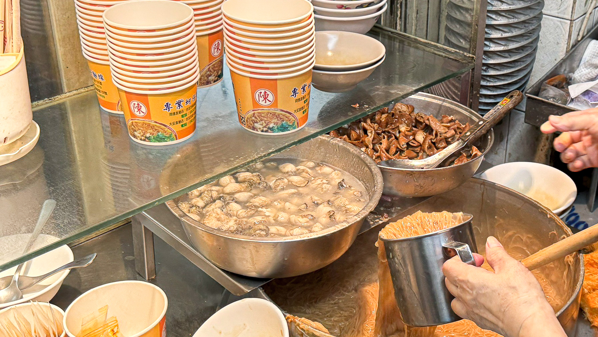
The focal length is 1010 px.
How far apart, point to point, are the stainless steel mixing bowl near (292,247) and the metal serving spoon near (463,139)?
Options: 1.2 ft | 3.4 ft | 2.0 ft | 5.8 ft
1.2 ft
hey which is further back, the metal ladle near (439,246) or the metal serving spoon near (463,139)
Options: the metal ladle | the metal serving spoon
the metal serving spoon
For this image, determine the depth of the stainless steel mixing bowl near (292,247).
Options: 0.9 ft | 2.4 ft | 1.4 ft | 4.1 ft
4.1 ft
